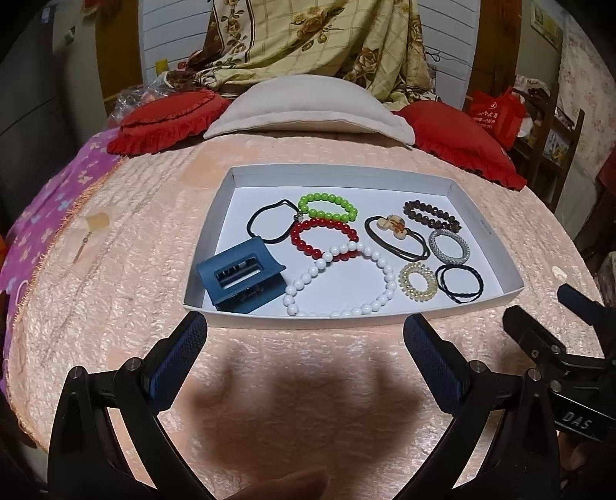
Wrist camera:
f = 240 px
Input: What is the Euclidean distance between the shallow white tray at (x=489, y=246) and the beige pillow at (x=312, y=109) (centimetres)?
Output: 38.5
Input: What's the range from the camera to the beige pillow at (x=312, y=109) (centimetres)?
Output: 40.1
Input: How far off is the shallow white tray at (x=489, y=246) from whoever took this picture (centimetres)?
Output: 23.8
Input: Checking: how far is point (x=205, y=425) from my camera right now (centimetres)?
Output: 12.3
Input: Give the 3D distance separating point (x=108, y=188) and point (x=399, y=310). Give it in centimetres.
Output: 50.7
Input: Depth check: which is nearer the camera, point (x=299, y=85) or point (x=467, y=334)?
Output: point (x=467, y=334)
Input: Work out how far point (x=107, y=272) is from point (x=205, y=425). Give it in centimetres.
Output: 19.9
